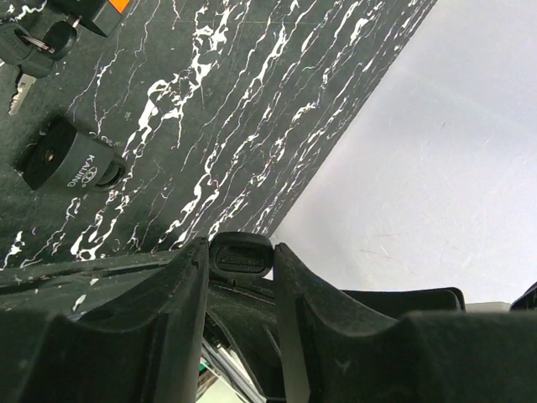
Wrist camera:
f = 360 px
To put the black padlock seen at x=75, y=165 at the image centre by sliding the object itself, should it move left or right?
Right.
If the items were numbered upward starting from the bottom of the picture, which of the grey key seen at x=25, y=81 or the black padlock gets the smaller number?
The black padlock.
If the gripper is at the image centre, which way, right or left, must it move in the image to reach the grey key seen at x=25, y=81?
Left.
Answer false or true: in the wrist camera view, the gripper is to the left of the black padlock.
False.
If a gradient fades the image to black at its bottom edge, which of the grey key seen at x=25, y=81 or the black padlock would be dimmed more?
The black padlock.
